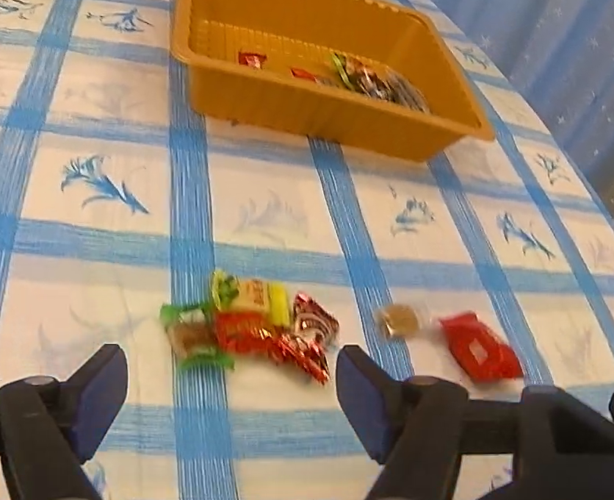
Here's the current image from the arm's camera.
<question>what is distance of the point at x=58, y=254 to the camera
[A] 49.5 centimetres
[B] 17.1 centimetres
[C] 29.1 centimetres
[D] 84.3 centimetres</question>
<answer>[C] 29.1 centimetres</answer>
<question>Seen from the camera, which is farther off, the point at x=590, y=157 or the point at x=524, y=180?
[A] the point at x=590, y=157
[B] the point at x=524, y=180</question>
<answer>[A] the point at x=590, y=157</answer>
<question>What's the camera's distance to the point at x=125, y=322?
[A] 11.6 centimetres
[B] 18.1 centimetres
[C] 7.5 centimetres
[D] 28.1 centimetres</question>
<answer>[D] 28.1 centimetres</answer>
